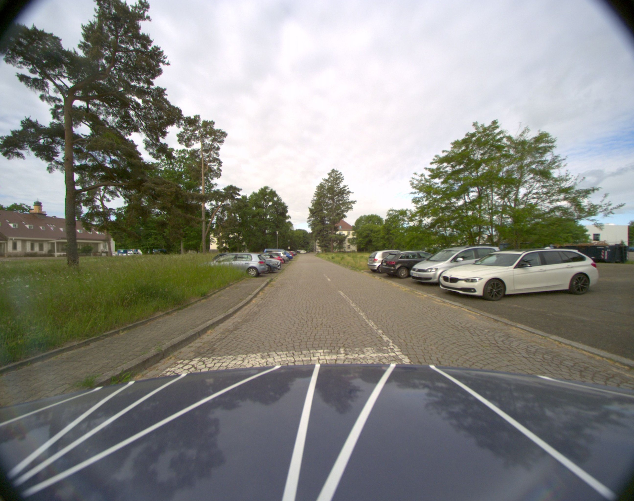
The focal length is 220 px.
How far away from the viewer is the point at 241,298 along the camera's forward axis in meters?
7.71

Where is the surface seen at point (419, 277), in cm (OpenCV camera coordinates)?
(428, 103, 942)

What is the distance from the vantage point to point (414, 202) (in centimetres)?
1735

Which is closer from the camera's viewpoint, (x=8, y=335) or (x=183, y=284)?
(x=8, y=335)

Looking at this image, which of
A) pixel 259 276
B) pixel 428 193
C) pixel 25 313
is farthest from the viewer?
pixel 428 193

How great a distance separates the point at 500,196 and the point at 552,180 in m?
5.41

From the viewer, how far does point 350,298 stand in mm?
7742

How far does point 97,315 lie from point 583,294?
12452 mm

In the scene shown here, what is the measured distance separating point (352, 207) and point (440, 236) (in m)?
57.6

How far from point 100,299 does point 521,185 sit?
75.8 ft

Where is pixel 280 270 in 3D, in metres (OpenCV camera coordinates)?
(-3.15, 1.51, 18.86)

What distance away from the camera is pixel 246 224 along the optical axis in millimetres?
75801

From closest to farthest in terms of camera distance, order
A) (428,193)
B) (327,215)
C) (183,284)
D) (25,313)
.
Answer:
(25,313) → (183,284) → (428,193) → (327,215)

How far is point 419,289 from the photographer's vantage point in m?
9.60

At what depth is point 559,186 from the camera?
51.0ft

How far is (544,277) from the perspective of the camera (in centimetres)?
655

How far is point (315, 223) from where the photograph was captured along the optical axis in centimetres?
7723

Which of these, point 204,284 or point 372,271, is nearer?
point 204,284

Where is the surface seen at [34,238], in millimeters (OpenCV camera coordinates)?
(-100815, -5020, 79206)

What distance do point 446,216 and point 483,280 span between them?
1097 cm

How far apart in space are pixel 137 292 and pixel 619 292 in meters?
14.4

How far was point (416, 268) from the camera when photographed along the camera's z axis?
1009cm
